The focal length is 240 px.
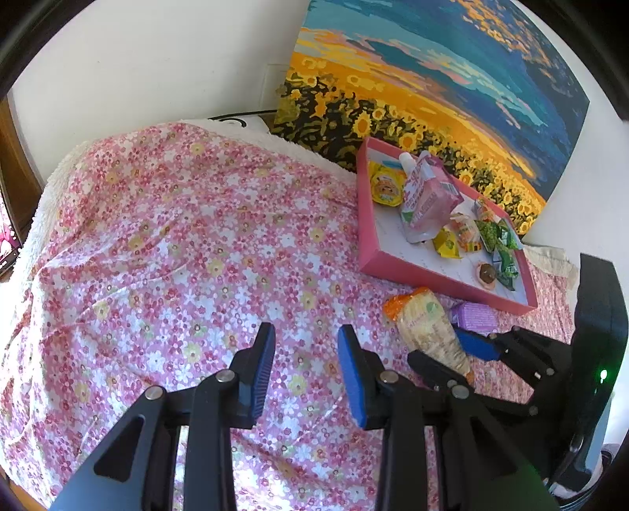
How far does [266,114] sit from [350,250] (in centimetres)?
24.6

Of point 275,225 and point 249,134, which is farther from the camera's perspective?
point 249,134

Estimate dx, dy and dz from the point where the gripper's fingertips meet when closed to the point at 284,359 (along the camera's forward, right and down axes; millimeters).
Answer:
(14, -12, 23)

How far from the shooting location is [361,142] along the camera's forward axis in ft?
0.856

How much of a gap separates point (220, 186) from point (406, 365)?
0.215 metres

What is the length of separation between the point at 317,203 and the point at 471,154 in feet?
0.802

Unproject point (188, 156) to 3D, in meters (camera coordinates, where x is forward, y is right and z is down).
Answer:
(0.181, -0.104, -0.100)

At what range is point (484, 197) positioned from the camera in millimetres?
278

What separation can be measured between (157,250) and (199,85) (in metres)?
0.223

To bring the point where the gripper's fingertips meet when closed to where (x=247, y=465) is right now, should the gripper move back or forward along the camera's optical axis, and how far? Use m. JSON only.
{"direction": "back", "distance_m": 0.030}

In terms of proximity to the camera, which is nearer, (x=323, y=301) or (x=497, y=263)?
(x=323, y=301)

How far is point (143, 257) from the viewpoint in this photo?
0.469 feet

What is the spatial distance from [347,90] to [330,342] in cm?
26.2

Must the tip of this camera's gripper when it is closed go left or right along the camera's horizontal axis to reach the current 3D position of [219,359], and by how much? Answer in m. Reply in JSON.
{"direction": "left", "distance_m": 0.052}

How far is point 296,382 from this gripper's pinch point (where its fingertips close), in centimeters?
3.9

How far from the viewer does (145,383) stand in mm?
109

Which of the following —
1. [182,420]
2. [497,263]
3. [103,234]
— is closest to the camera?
[182,420]

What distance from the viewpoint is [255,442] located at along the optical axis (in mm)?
115

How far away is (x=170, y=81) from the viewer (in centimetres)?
17.9

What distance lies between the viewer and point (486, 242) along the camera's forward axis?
0.836 ft

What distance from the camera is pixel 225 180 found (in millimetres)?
197

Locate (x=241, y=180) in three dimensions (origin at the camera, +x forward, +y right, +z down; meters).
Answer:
(0.200, -0.057, -0.078)

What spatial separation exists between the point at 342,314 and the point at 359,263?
4.3cm

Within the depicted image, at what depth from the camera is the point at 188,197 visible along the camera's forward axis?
0.586 ft

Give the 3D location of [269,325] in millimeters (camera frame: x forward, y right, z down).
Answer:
(115, -17, 28)

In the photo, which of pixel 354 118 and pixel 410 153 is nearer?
pixel 354 118

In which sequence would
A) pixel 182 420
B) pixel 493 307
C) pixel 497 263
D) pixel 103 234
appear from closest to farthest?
pixel 182 420, pixel 103 234, pixel 493 307, pixel 497 263
